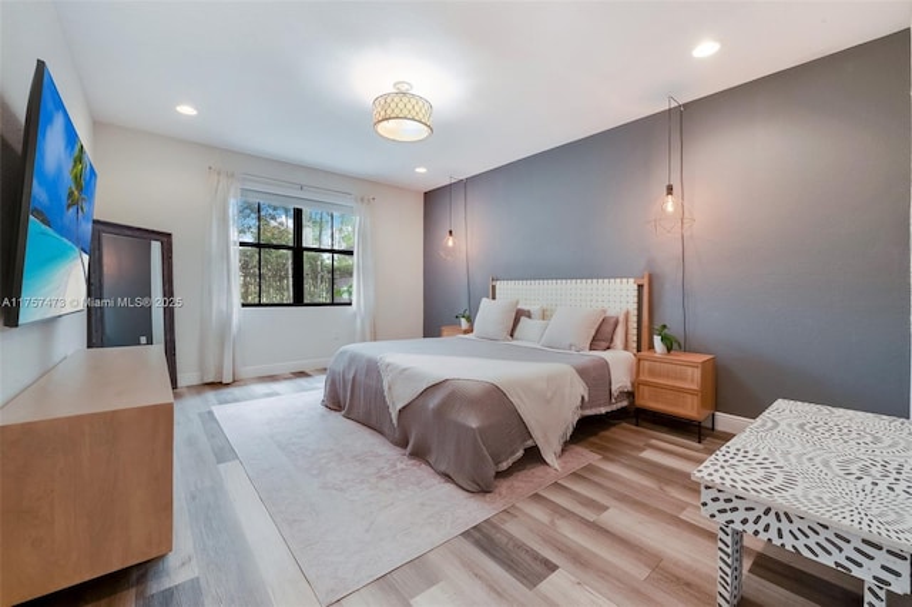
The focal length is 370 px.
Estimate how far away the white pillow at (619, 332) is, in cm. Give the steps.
Edge pixels: (623, 309), (619, 350)
Physical size ~ 37.7 cm
Apparent size = sqrt((623 - 619)**2 + (350 - 309)**2) = 41 px
Depth = focal length * physical size / apparent size = 370 * 37.7 / 41 = 340.2 cm
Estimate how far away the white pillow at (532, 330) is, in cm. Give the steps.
Edge pixels: (515, 328), (543, 332)
Physical size ~ 30.2 cm
Apparent size = sqrt((543 - 515)**2 + (332 - 328)**2) = 28 px
Depth = focal length * physical size / apparent size = 370 * 30.2 / 28 = 399.1 cm
